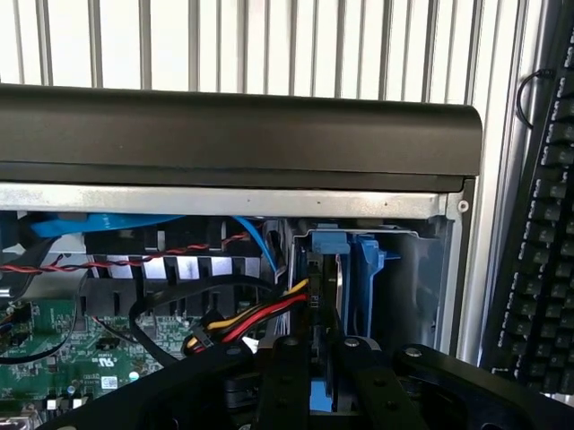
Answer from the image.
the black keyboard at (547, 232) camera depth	30.1cm.
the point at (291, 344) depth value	10.5cm.
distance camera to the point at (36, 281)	30.4cm.
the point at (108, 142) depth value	13.4cm.
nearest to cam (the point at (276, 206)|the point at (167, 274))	The point at (276, 206).
